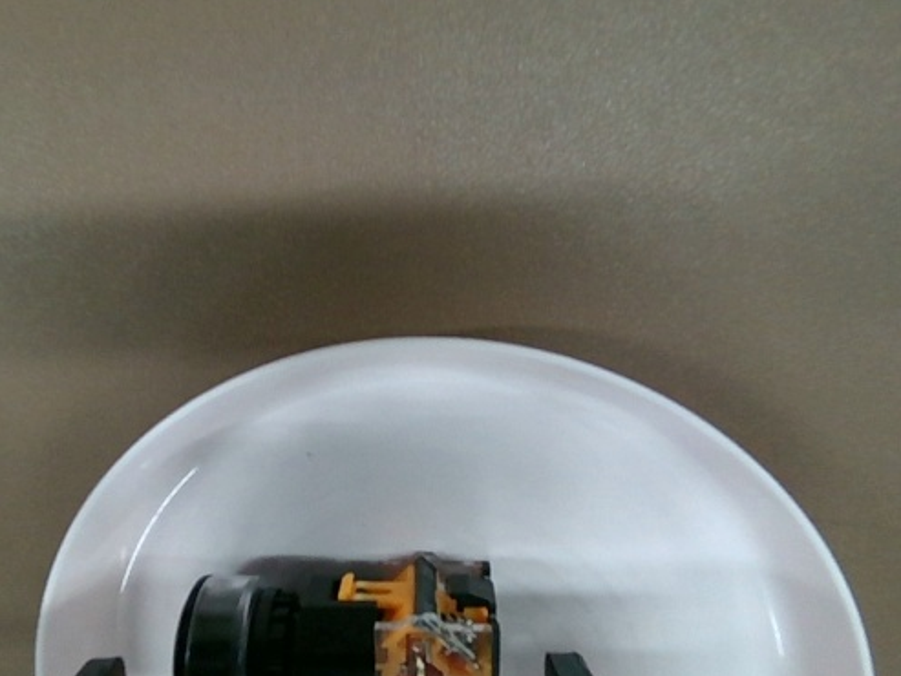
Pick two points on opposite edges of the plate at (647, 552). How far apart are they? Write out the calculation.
Real size ≈ 16.9 cm
Opposite edges: (46, 591), (848, 591)
Apparent size = 848 - 46 = 802 px
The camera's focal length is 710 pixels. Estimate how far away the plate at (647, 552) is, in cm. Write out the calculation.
Depth = focal length * real size / apparent size = 710 * 16.9 / 802 = 15.0 cm
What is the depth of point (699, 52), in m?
0.131
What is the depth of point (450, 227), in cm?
14.5
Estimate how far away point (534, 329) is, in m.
0.149
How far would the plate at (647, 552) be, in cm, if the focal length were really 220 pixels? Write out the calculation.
Depth = focal length * real size / apparent size = 220 * 16.9 / 802 = 4.6 cm
